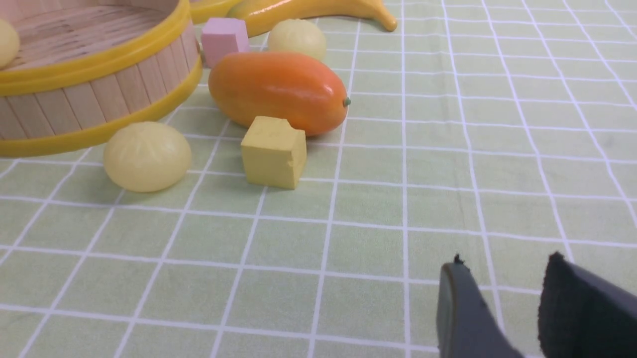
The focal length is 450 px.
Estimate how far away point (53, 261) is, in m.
0.27
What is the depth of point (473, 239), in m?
0.28
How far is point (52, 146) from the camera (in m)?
0.34
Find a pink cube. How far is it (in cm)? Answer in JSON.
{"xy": [224, 33], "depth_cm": 41.3}
